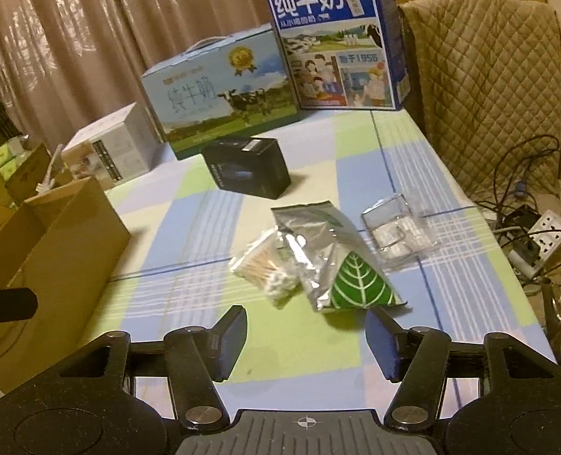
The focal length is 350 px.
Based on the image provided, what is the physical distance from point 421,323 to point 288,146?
414 millimetres

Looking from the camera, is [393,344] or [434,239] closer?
[393,344]

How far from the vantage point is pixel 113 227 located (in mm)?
511

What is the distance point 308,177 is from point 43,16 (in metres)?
1.729

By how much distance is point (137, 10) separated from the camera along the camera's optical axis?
4.095 ft

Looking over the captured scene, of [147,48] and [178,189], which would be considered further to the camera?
[147,48]

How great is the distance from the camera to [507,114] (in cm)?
65.8

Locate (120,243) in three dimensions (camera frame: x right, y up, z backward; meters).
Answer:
(-0.257, -0.026, -0.521)

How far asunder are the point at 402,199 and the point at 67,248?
16.81 inches

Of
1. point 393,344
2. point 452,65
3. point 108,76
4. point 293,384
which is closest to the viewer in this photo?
point 393,344

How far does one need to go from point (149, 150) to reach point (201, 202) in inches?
11.39

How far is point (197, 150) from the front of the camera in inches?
27.72

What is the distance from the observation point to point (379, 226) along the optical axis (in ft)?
1.188

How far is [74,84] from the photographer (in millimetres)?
1479

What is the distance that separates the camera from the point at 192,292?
41.2cm

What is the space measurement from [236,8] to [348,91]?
100.9 centimetres

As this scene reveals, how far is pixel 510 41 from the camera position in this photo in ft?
1.856

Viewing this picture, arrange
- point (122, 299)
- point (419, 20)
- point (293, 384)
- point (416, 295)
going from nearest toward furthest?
point (293, 384), point (416, 295), point (122, 299), point (419, 20)

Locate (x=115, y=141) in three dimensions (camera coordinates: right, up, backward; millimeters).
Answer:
(-348, 180, -665)

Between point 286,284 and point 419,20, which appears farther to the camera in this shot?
point 419,20

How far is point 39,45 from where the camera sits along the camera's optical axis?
1.294 m

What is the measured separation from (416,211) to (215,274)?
10.10 inches

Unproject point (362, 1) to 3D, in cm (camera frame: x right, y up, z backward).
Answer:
(13.0, 37.8, -48.4)
